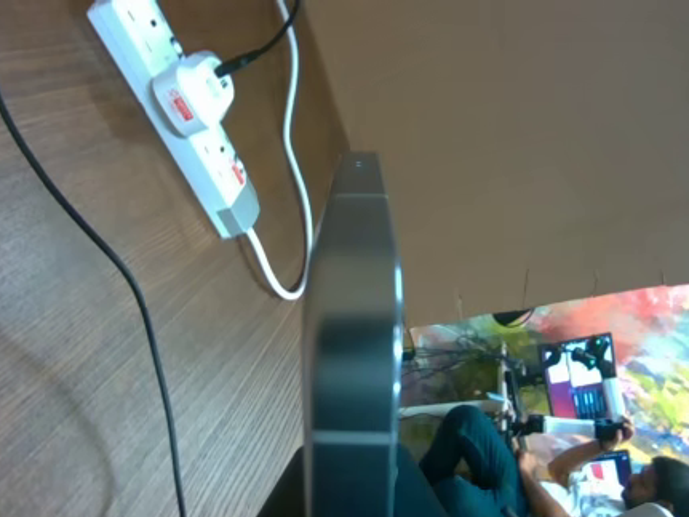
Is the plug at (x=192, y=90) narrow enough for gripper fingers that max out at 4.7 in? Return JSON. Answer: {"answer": true}
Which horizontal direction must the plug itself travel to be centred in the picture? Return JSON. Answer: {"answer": "right"}
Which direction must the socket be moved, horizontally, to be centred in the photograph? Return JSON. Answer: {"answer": "right"}
